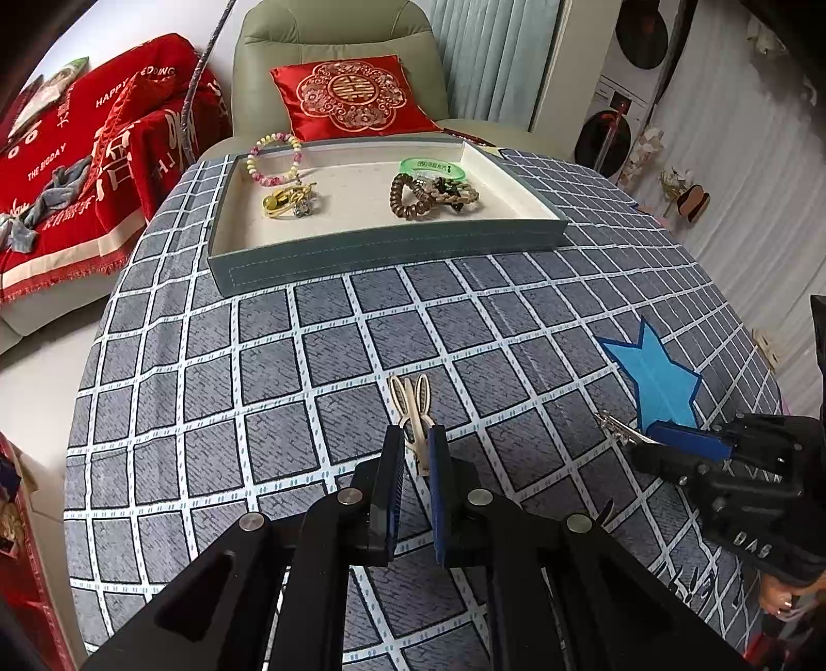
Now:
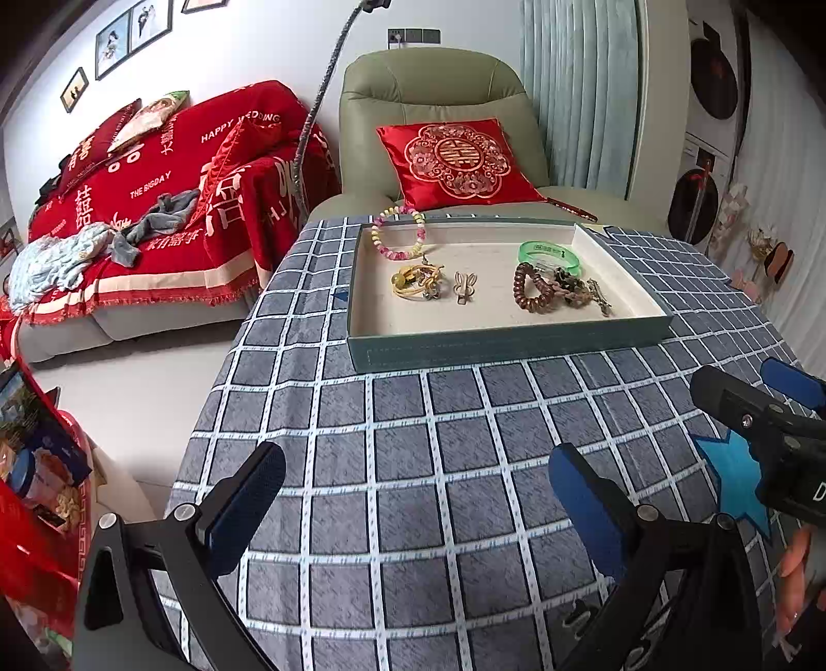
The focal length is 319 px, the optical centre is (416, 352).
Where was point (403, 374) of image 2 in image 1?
[270, 291]
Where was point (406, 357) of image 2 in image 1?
[270, 272]
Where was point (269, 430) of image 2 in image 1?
[142, 372]
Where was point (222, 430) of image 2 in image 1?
[102, 382]
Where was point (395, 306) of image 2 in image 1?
[265, 228]
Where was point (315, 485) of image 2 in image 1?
[186, 421]
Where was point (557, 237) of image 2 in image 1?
[445, 155]
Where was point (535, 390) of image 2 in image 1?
[411, 293]
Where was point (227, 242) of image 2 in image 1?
[118, 204]
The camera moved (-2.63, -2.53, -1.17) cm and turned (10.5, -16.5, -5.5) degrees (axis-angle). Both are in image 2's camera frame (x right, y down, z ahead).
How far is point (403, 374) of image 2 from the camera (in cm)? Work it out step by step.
Same point in image 1: (270, 291)
Lens distortion: too large to triangulate
Depth by eye ≈ 23.3 cm
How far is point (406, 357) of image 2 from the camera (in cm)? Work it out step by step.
Same point in image 1: (270, 272)
Lens distortion: too large to triangulate
Depth by eye ≈ 22.6 cm
